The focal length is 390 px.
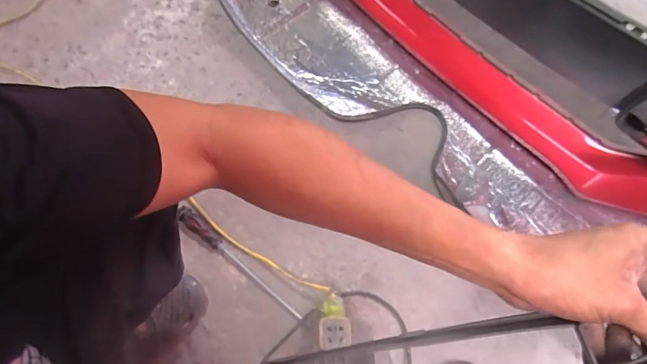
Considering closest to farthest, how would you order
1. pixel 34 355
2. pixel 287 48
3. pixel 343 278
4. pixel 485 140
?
pixel 34 355 → pixel 343 278 → pixel 485 140 → pixel 287 48

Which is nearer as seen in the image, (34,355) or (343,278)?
(34,355)

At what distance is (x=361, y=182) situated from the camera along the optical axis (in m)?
0.292

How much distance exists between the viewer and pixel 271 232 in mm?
701

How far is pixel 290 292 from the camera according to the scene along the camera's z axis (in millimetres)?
658

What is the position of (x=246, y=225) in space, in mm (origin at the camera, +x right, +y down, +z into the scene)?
(-140, 78, 705)

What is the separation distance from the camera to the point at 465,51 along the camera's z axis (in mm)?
770

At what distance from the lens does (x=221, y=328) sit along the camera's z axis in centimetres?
63.4

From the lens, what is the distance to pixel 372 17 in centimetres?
85.3

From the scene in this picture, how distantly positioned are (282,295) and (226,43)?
546 millimetres

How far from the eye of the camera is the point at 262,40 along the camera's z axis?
84.6cm

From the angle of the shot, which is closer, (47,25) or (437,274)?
(437,274)

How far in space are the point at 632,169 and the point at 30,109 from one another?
833mm

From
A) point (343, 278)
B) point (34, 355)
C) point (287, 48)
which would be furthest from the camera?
point (287, 48)

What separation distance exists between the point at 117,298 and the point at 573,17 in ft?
2.027

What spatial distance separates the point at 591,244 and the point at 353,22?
74.5cm

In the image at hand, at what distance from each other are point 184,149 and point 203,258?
0.443m

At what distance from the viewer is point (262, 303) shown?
652 millimetres

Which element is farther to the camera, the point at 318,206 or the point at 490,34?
the point at 490,34

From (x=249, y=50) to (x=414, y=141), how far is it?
1.301ft

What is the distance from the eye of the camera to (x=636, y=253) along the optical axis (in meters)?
0.260

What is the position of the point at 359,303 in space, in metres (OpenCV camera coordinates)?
(0.060, 0.203, 0.648)

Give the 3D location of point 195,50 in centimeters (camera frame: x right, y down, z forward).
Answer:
(-27.7, -28.4, 84.4)
